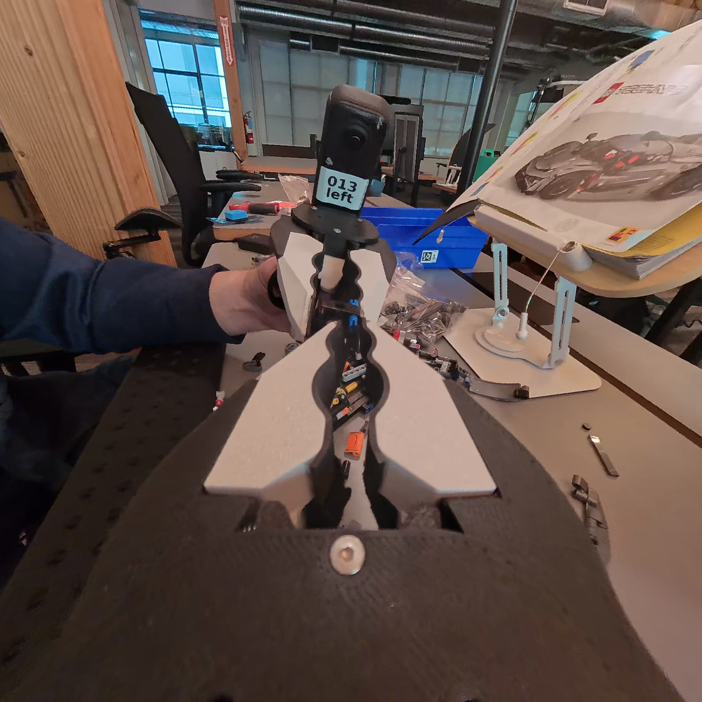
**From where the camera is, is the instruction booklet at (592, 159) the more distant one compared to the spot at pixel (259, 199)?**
no

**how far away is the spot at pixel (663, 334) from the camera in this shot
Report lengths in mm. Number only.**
1621

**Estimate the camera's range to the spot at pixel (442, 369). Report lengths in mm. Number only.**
376

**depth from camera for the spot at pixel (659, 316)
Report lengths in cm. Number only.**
164.0

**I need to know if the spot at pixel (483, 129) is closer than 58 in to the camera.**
yes

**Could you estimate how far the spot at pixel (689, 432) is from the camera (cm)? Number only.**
33.4

